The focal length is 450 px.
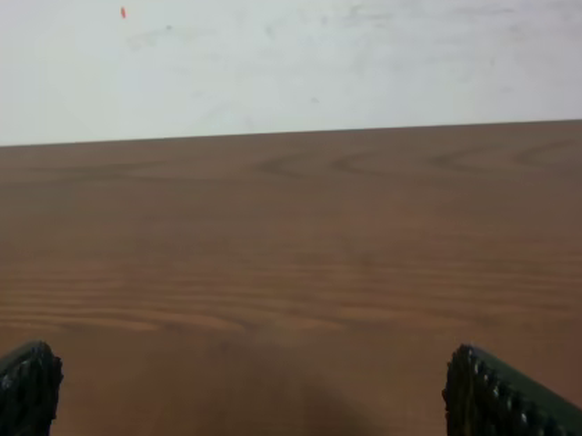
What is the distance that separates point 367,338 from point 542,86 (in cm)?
45.3

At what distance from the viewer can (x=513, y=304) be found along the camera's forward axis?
0.337m

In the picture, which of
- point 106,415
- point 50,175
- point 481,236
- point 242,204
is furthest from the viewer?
point 50,175

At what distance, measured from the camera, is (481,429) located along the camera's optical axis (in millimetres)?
85

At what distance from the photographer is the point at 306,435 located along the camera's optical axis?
25.4 cm

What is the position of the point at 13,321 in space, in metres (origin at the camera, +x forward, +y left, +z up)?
(0.327, 0.211, -0.079)

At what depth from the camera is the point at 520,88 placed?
23.04 inches

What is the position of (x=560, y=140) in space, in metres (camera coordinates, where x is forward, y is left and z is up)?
(0.558, -0.320, 0.092)

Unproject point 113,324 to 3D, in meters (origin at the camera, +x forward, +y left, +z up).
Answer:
(0.325, 0.132, -0.078)

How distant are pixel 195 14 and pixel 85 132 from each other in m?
0.223

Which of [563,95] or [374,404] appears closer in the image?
[374,404]

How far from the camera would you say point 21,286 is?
360 millimetres

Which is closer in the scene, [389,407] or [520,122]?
[389,407]

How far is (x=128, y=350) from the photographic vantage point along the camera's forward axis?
0.996ft

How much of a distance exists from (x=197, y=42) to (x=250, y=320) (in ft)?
1.207

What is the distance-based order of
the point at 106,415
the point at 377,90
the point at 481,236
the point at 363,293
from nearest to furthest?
the point at 106,415 < the point at 363,293 < the point at 481,236 < the point at 377,90

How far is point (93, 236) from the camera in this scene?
1.367 ft

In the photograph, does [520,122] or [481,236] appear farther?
[520,122]

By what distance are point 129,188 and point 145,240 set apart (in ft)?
0.363

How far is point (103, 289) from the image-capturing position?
14.04 inches

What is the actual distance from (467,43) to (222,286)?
0.422m

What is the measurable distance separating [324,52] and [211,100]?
155 mm

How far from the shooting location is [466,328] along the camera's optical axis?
31.8cm
